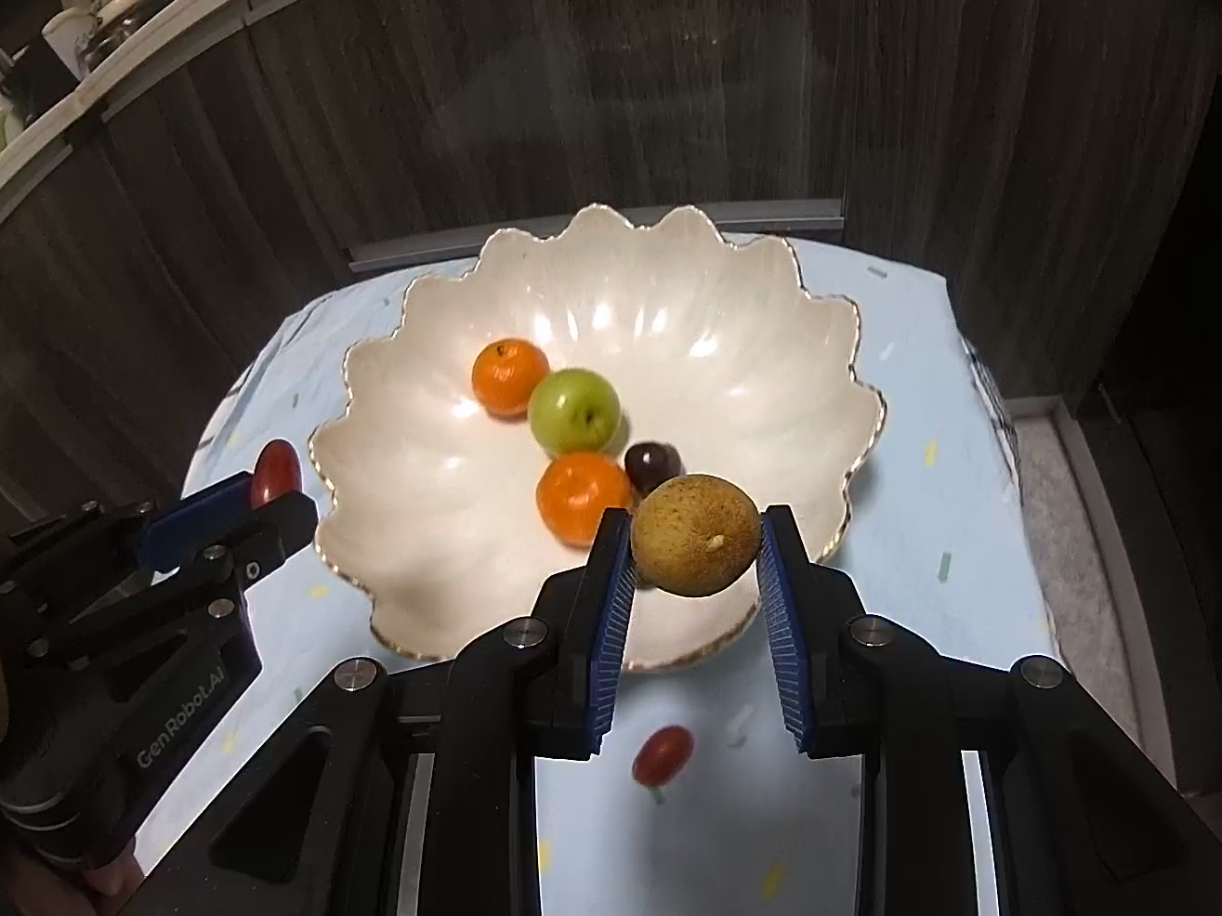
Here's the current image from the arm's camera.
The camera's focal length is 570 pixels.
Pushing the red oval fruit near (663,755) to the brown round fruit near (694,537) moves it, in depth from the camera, closer
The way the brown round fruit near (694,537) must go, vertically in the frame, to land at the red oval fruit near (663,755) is down.
